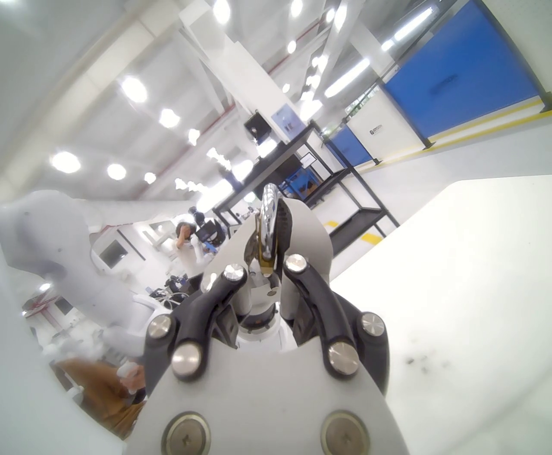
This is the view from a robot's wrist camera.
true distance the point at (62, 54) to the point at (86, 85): 0.32 meters.
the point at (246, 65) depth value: 2.53 meters.
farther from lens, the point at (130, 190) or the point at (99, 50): The point at (130, 190).
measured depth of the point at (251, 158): 5.09 meters.
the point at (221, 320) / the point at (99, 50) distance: 2.86 meters.
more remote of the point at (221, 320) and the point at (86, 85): The point at (86, 85).
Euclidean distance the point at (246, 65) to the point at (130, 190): 3.05 meters.
